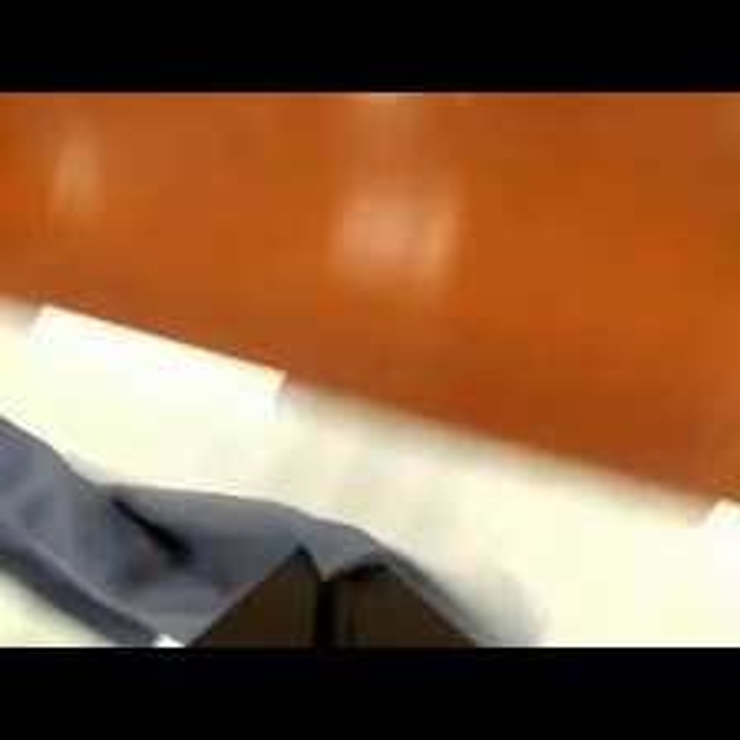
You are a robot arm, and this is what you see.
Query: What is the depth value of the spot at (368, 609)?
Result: The spot at (368, 609) has a depth from the camera of 5.8 inches.
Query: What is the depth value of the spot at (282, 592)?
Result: The spot at (282, 592) has a depth from the camera of 6.1 inches.
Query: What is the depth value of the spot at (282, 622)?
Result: The spot at (282, 622) has a depth from the camera of 5.5 inches.
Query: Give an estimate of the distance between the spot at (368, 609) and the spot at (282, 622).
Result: The vector from the spot at (368, 609) to the spot at (282, 622) has a length of 0.7 inches.
